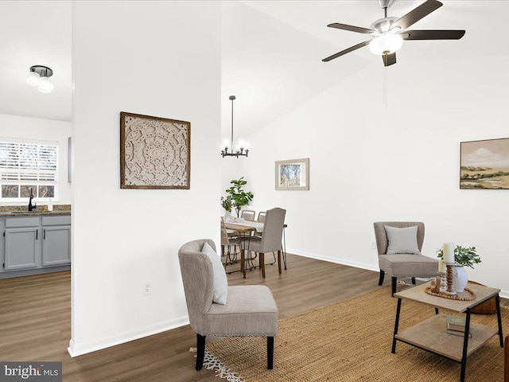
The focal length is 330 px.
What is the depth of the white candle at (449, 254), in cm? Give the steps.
Edge pixels: (448, 242), (449, 264)
Real size ≈ 17.3 cm
Size in pixels = √((449 - 448)² + (264 - 242)²) = 22 px
Distance = focal length · real size / size in pixels = 330 · 17.3 / 22 = 259.5 cm
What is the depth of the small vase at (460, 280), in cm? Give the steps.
Edge pixels: (460, 266), (460, 292)
Real size ≈ 20.9 cm
Size in pixels = 292 - 266 = 26 px
Distance = focal length · real size / size in pixels = 330 · 20.9 / 26 = 265.3 cm
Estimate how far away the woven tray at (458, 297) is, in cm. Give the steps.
Edge pixels: (425, 293), (475, 295)
Real size ≈ 38.3 cm
Size in pixels = √((475 - 425)² + (295 - 293)²) = 50 px
Distance = focal length · real size / size in pixels = 330 · 38.3 / 50 = 252.8 cm
